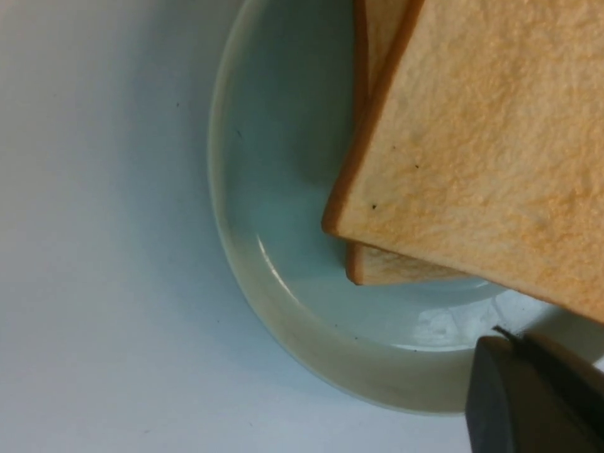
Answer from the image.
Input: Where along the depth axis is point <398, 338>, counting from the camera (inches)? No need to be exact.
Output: Roughly 9 in from the viewpoint.
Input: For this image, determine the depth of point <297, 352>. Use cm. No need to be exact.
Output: It's roughly 19 cm from the lens.
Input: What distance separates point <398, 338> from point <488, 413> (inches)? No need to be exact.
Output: Close to 4 in.
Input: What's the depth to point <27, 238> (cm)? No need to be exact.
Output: Its depth is about 18 cm.
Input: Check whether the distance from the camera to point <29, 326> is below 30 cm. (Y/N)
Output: Y
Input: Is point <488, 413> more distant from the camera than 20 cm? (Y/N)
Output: N
